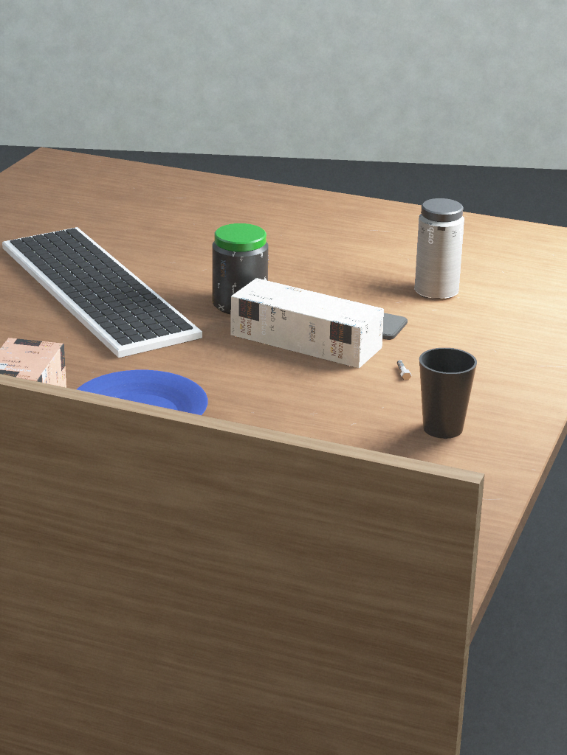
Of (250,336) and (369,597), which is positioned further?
(250,336)

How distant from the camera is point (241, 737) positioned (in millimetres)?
1736

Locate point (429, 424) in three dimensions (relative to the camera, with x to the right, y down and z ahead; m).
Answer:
(0.184, 0.059, 1.981)

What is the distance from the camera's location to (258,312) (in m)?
2.19

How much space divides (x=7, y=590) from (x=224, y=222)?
99.9 centimetres

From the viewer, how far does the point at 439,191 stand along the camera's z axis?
517.2 cm

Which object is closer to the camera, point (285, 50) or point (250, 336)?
point (250, 336)

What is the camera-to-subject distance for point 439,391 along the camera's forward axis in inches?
76.58

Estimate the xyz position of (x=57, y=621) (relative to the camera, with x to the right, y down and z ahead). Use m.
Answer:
(-0.254, 0.274, 1.761)

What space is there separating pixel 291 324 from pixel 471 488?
0.73 meters

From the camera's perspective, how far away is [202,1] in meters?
5.21

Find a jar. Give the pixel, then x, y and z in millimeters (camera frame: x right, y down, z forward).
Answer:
(439,249), at (229, -188, 2304)

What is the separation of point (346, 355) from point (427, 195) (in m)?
3.07

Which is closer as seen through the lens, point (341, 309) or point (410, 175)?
point (341, 309)

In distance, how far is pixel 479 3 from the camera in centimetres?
513.4

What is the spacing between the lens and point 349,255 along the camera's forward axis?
2.49 meters

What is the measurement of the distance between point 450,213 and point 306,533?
836mm

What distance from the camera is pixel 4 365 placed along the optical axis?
173.7 centimetres
